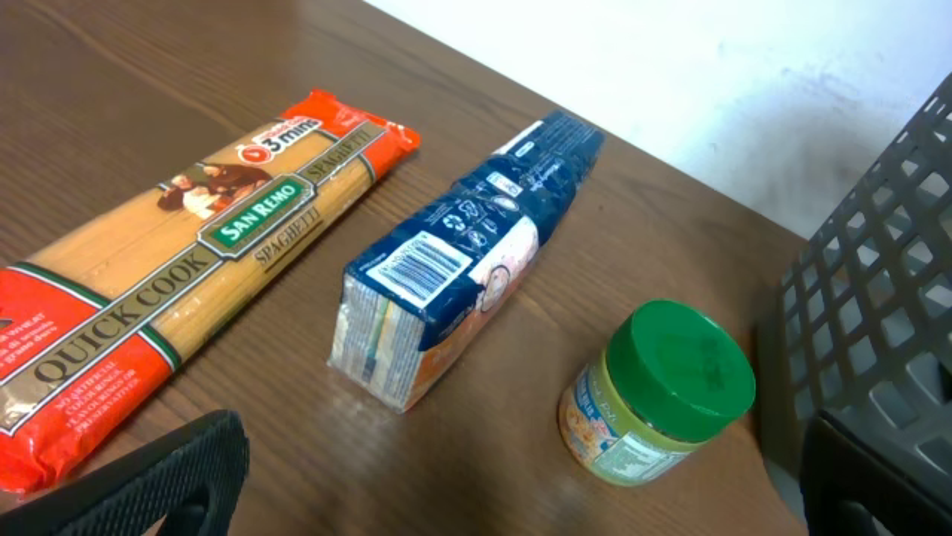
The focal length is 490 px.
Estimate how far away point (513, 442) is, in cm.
26.0
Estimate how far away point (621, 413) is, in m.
0.23
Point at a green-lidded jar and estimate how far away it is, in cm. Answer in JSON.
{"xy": [652, 399], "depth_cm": 21.5}
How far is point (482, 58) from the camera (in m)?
0.60
